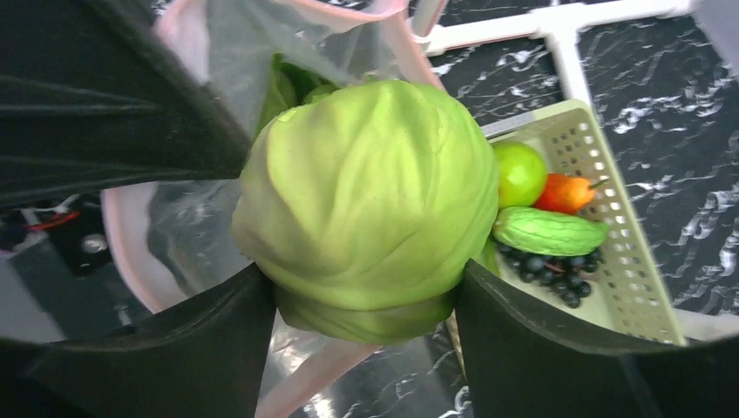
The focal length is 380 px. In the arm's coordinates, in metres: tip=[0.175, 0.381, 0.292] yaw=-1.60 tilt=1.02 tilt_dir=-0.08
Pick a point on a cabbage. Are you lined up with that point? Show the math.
Cabbage: at (365, 212)
Where the gripper would land, going straight down: (365, 261)
Offset right in the picture ≈ -0.004 m
Offset up in the picture ≈ 0.012 m
Picture right, in the arm's axes = (cos(yaw), sin(yaw)) = (cos(-1.60), sin(-1.60)) = (-0.029, -1.000)
Picture up, in the arm's axes = (-sin(yaw), cos(yaw)) = (1.000, -0.029)
Move = offset right × picture right + offset up × picture up = -0.004 × (-0.029, -1.000) + 0.012 × (1.000, -0.029) = (0.012, 0.004) m
New position = tip + move = (0.175, 0.381) + (0.012, 0.004) = (0.187, 0.385) m
Distance to move = √(0.012² + 0.004²) = 0.013 m
Lined up (within 0.02 m)? 0.013 < 0.02, so yes
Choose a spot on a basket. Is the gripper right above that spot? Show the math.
Basket: at (627, 306)
Where the gripper would land, going straight down: (365, 261)
Offset right in the picture ≈ 0.315 m
Offset up in the picture ≈ -0.047 m
Picture right, in the arm's axes = (cos(yaw), sin(yaw)) = (cos(-1.60), sin(-1.60)) = (-0.029, -1.000)
Picture up, in the arm's axes = (-sin(yaw), cos(yaw)) = (1.000, -0.029)
Move = offset right × picture right + offset up × picture up = 0.315 × (-0.029, -1.000) + (-0.047) × (1.000, -0.029) = (-0.056, -0.314) m
New position = tip + move = (0.175, 0.381) + (-0.056, -0.314) = (0.119, 0.067) m
Distance to move = √((-0.056)² + (-0.314)²) = 0.319 m
Lined up (within 0.02 m)? 0.319 ≥ 0.02, so no
